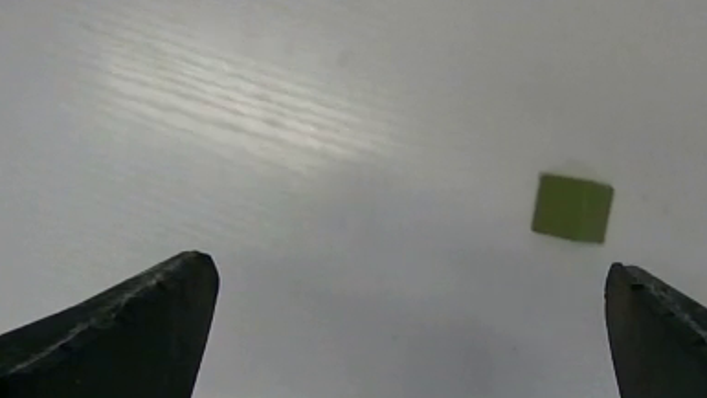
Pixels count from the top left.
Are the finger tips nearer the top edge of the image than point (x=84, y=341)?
yes
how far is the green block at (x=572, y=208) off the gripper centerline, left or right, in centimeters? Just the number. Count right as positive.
7.1
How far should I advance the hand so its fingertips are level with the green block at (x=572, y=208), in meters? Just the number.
0.135
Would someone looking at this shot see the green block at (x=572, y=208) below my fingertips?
no
